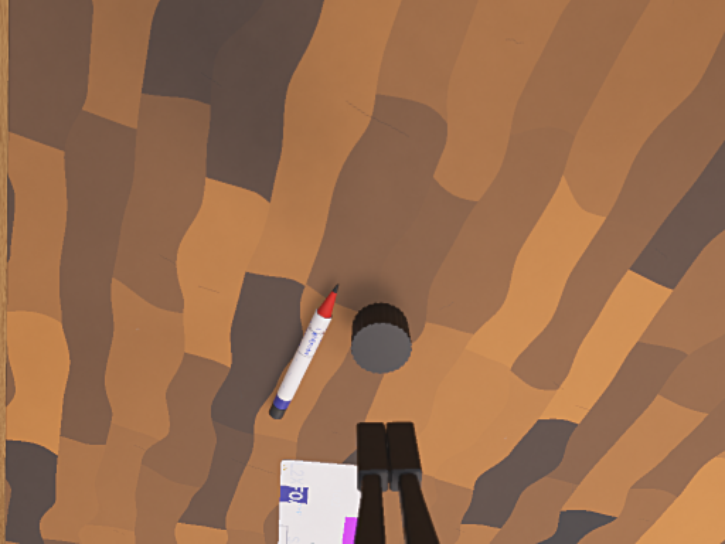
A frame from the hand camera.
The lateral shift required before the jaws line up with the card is 34 mm left.
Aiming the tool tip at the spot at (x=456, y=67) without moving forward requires 32 mm right and 105 mm up.
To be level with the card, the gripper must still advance 75 mm.
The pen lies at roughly 205 mm from the camera.
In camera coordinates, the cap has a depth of 188 mm.
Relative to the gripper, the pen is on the left.
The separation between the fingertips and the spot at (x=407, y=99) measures 126 mm.
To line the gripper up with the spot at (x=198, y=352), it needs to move 92 mm left.
